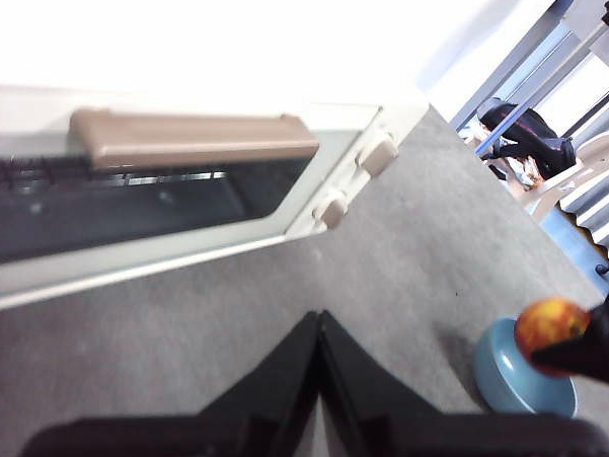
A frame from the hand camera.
From the lens, the surface at (x=80, y=92) is about 8in away.
Of the surface at (x=135, y=19) and the surface at (x=534, y=254), the lower depth value goes to the surface at (x=135, y=19).
Measured from the camera, the farther of the surface at (x=215, y=273) and the surface at (x=215, y=403) is the surface at (x=215, y=273).
The surface at (x=172, y=26) lies at roughly 10in from the camera.
